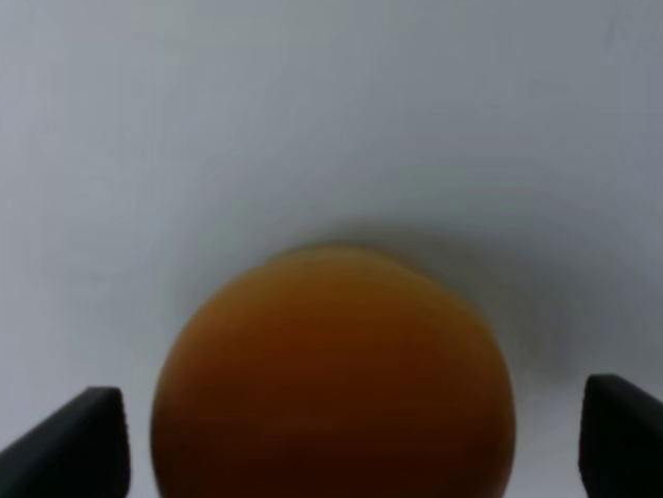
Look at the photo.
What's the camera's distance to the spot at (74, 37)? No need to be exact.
Seen from the camera, the spot at (74, 37) lies at a depth of 13 centimeters.
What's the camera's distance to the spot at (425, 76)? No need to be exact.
Seen from the camera, the spot at (425, 76) lies at a depth of 13 centimeters.
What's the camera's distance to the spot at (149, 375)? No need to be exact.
Seen from the camera, the spot at (149, 375) lies at a depth of 15 centimeters.
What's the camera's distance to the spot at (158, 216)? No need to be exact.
Seen from the camera, the spot at (158, 216) lies at a depth of 14 centimeters.
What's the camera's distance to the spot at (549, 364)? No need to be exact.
Seen from the camera, the spot at (549, 364) lies at a depth of 14 centimeters.
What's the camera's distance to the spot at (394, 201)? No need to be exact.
Seen from the camera, the spot at (394, 201) lies at a depth of 14 centimeters.
